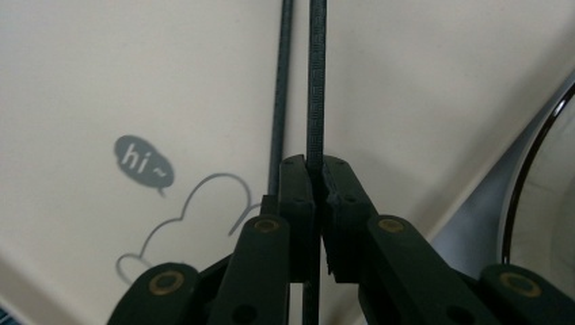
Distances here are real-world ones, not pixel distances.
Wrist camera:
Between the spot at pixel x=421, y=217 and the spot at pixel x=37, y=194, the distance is 175 mm.
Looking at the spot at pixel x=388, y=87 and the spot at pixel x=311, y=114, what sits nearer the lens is the spot at pixel x=311, y=114.
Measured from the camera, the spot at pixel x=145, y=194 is 133 mm away.
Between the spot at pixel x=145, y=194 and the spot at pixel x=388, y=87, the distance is 115 mm.
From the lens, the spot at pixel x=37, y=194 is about 140 mm away.
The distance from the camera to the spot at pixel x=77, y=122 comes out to 136 mm.
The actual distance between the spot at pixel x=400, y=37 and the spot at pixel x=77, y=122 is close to 147 mm.
